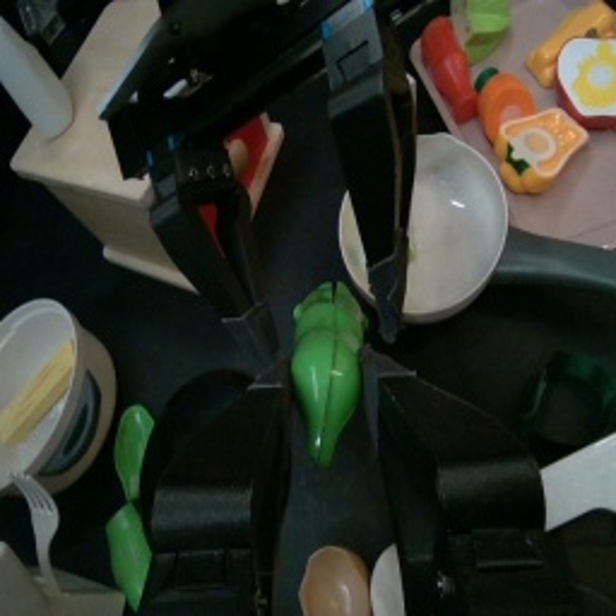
**Question:** In the actual world, the spot at pixel (241, 383) is how far from the spot at pixel (504, 482)?
**Answer:** 0.191 metres

**Question:** From the camera, how far is the spot at pixel (484, 499)?
**Answer:** 0.071 metres

**Question:** Could you estimate how far the spot at pixel (504, 487) is from the camera?
**Answer:** 0.072 metres

